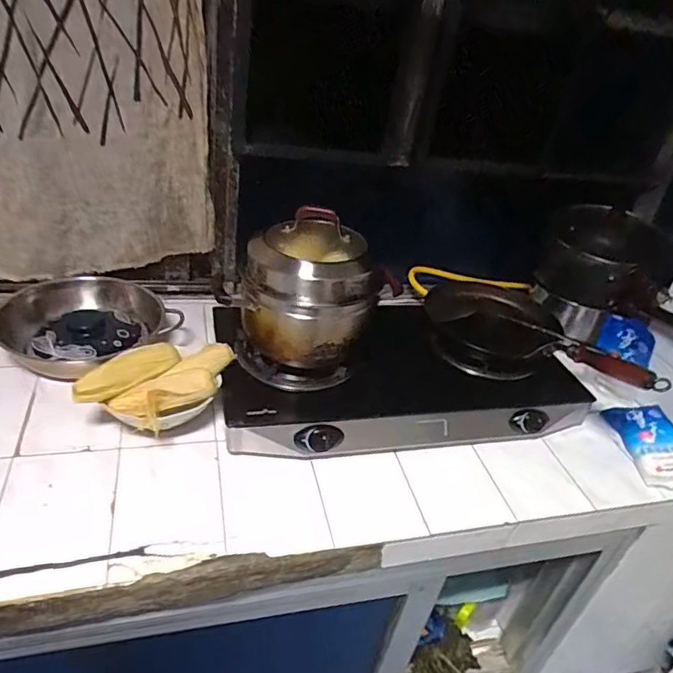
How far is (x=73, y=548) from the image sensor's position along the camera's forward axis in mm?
691

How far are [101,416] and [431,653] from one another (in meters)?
0.885

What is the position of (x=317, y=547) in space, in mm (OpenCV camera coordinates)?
(-27, 298, 744)

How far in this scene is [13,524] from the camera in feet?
2.313

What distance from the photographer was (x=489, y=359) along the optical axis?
39.62 inches

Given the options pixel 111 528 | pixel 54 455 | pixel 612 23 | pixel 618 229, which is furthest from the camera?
pixel 618 229

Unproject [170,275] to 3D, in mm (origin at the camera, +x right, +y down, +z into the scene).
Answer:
(-375, -137, 1192)

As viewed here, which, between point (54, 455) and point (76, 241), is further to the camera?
point (76, 241)

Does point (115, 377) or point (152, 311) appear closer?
point (115, 377)

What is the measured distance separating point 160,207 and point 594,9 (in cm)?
96.5

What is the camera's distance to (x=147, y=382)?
82.3 centimetres

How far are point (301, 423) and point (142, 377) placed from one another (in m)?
0.261

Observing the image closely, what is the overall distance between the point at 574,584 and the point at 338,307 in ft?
2.479

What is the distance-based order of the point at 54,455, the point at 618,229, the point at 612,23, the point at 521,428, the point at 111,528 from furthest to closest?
the point at 618,229 → the point at 612,23 → the point at 521,428 → the point at 54,455 → the point at 111,528

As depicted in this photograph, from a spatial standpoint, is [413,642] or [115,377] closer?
[115,377]

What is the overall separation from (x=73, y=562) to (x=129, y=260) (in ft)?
2.066

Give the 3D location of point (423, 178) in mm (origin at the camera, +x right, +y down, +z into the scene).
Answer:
(213, -384, 1285)

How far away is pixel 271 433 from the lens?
2.704 ft

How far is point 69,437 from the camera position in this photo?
0.830m

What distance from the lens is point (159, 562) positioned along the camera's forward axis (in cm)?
69.3

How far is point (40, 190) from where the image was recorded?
1.026 meters

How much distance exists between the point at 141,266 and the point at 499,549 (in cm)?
88.2

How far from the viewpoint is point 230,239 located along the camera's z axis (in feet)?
3.685
